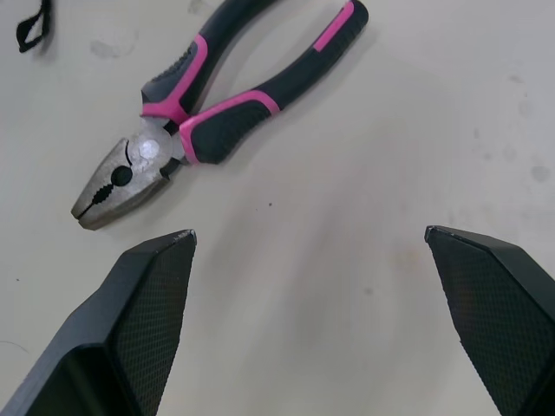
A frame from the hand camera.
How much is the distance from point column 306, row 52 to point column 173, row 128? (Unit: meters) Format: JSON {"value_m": 0.066}
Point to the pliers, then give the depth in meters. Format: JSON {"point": [206, 114], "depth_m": 0.140}
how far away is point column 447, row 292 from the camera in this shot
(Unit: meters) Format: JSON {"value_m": 0.092}
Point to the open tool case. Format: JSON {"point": null}
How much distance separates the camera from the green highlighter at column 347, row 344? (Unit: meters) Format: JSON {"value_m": null}
